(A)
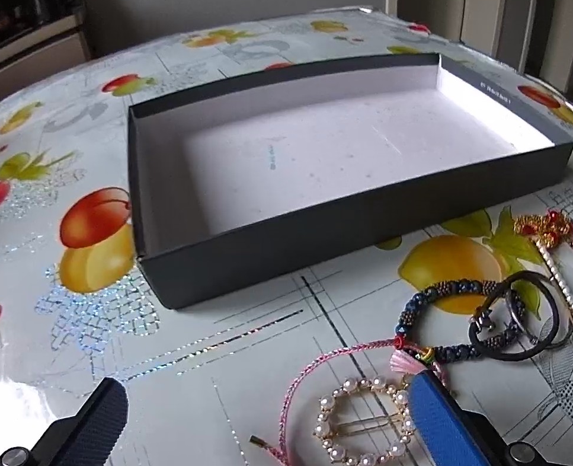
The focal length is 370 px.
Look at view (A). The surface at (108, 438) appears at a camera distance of 8.5 cm.
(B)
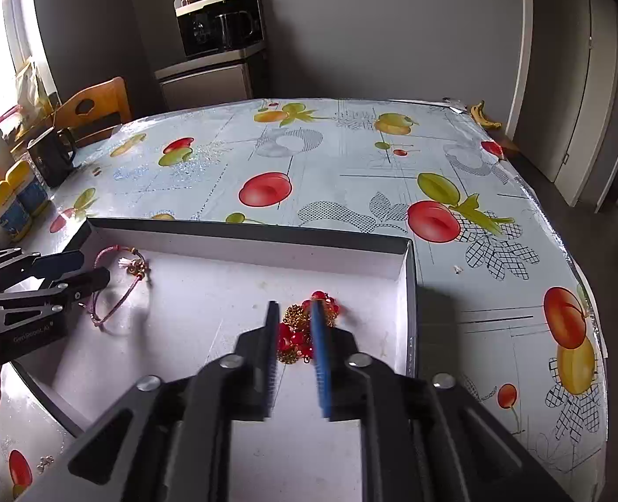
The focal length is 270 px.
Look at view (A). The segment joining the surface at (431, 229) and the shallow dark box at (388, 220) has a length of 3.7 cm.
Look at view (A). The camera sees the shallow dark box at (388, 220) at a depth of 18.0 cm.
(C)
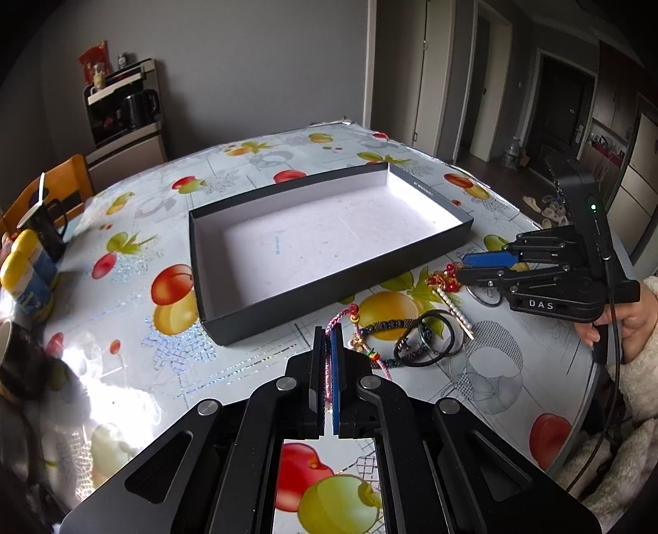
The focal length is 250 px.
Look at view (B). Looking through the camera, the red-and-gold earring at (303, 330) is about 15.2 cm away.
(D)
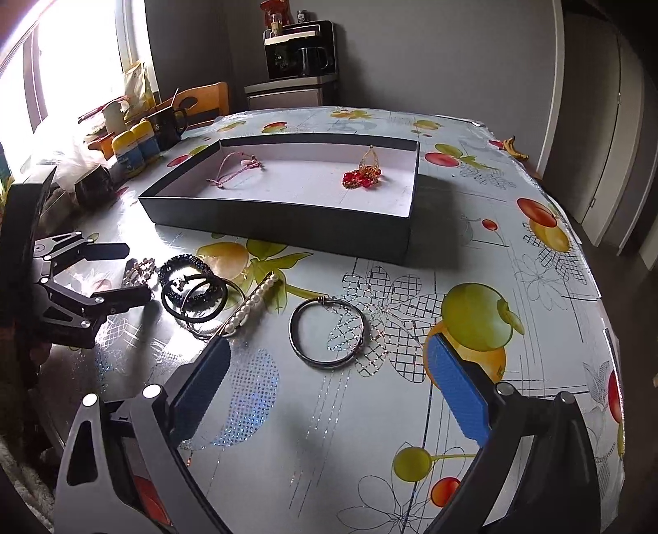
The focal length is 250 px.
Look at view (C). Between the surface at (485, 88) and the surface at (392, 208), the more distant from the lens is the surface at (485, 88).
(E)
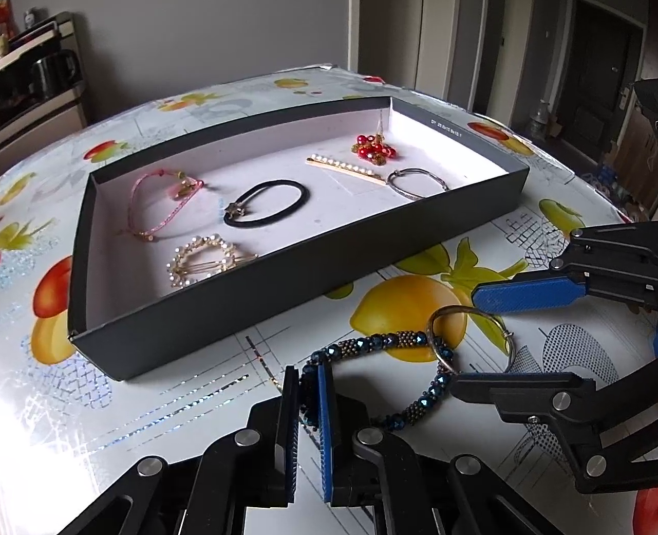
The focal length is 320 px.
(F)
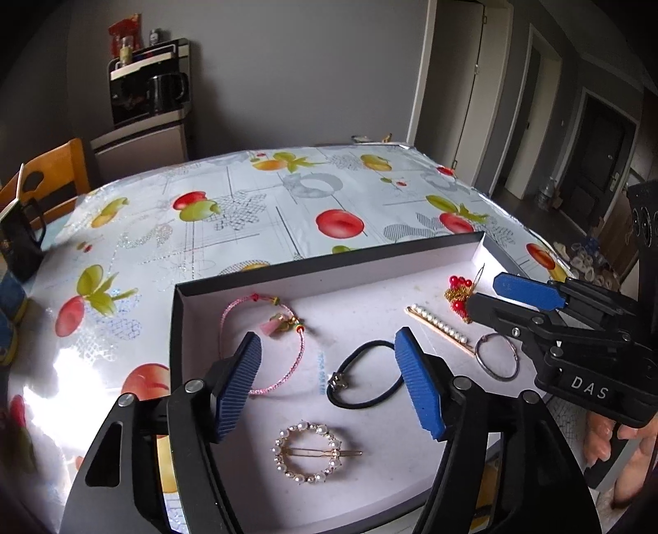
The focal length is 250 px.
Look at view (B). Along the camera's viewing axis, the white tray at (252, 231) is 17.8 cm out.
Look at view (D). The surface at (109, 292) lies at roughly 13.7 cm from the camera.
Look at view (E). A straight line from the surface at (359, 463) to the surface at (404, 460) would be 1.2 cm long.
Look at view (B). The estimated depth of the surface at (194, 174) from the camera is 30.3 cm.
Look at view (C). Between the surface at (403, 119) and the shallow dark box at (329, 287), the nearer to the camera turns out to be the shallow dark box at (329, 287).
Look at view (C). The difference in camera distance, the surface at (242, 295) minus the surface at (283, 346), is 3.1 cm.
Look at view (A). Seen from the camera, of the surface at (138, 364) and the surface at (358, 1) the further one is the surface at (358, 1).
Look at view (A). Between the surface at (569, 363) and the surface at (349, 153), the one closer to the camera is the surface at (569, 363).
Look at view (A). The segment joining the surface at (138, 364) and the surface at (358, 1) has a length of 173.5 cm.
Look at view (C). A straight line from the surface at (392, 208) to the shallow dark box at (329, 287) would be 18.6 cm long.
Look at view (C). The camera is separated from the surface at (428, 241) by 23.2 cm.
